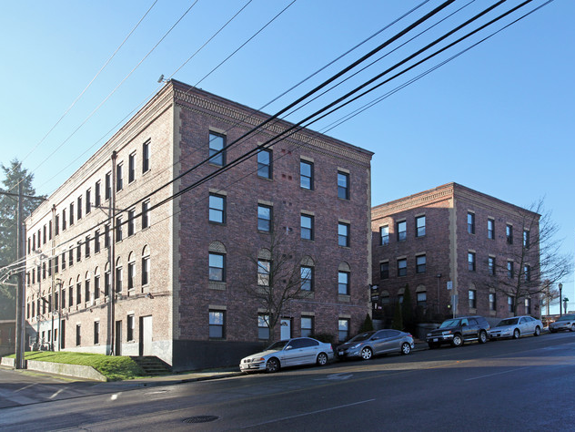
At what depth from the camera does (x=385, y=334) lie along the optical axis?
27758 millimetres

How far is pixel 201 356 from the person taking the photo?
2798 cm

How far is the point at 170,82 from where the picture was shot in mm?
29146

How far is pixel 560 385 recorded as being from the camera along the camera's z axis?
1342 cm

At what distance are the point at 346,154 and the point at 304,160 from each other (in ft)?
12.0

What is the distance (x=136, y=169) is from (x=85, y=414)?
21.3 meters

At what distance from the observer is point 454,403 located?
11.6 m

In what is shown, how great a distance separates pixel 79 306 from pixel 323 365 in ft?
72.0

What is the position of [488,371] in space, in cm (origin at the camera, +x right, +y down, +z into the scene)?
(598, 463, 1685)

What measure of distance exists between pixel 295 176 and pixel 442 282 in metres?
17.1

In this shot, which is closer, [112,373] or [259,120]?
[112,373]

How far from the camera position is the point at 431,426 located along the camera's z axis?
950cm

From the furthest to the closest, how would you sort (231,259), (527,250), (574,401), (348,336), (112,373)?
(527,250) > (348,336) > (231,259) > (112,373) > (574,401)

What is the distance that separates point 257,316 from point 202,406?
17.2m

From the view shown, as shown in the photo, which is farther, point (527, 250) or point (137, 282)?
point (527, 250)

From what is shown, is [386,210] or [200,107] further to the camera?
[386,210]

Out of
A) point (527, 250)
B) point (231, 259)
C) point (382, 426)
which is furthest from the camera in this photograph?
point (527, 250)

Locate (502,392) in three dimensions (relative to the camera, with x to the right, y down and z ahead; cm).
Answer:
(486, 398, 1277)

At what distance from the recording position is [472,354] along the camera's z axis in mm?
23184

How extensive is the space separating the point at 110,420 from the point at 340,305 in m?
24.1

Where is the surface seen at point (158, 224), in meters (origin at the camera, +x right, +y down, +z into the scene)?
(-6.78, 0.45, 29.74)

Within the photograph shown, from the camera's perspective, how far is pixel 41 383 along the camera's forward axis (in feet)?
84.7

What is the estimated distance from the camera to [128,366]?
26363mm
